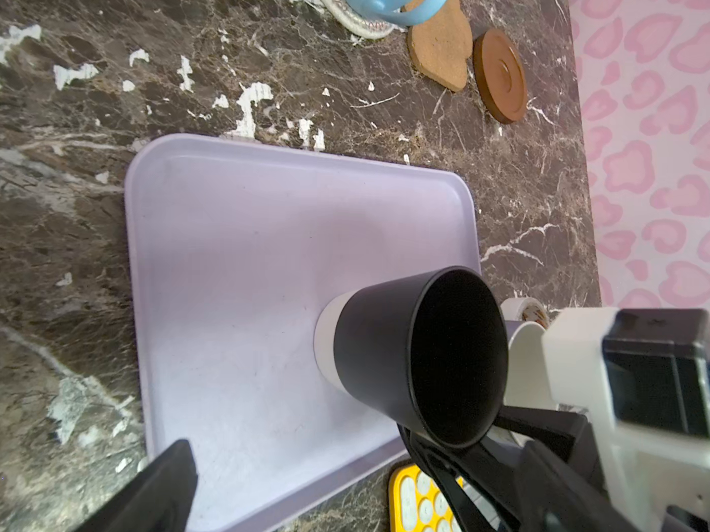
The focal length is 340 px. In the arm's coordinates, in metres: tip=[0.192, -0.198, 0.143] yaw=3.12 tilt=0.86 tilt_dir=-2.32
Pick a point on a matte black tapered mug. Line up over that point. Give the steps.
Matte black tapered mug: at (387, 347)
Where the gripper would land: (209, 386)
Gap right in the picture: about 0.061 m
Gap up in the picture: about 0.023 m
Picture right, in the arm's axes = (cos(yaw), sin(yaw)) = (cos(3.12), sin(3.12)) = (-1.000, 0.022)
Picture up, in the arm's axes = (-sin(yaw), cos(yaw)) = (-0.022, -1.000)
Move = gap right * picture right + gap up * picture up = 0.061 * (-1.000, 0.022) + 0.023 * (-0.022, -1.000) = (-0.062, -0.022) m
Target = tip + move = (0.192, -0.198) + (-0.062, -0.022) = (0.130, -0.220) m
Length of the move = sqrt((-0.062)^2 + (-0.022)^2) = 0.066 m
Lined up already (within 0.02 m)? 0.066 >= 0.02, so no
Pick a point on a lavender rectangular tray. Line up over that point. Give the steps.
Lavender rectangular tray: at (262, 229)
Where the gripper would land: (209, 386)
Gap right in the picture: about 0.029 m
Gap up in the picture: about 0.092 m
Picture right, in the arm's axes = (cos(yaw), sin(yaw)) = (cos(3.12), sin(3.12)) = (-1.000, 0.022)
Picture up, in the arm's axes = (-sin(yaw), cos(yaw)) = (-0.022, -1.000)
Move = gap right * picture right + gap up * picture up = 0.029 * (-1.000, 0.022) + 0.092 * (-0.022, -1.000) = (-0.031, -0.091) m
Target = tip + move = (0.192, -0.198) + (-0.031, -0.091) = (0.161, -0.289) m
Length of the move = sqrt((-0.031)^2 + (-0.091)^2) = 0.096 m
Lined up already (within 0.02 m)? 0.096 >= 0.02, so no
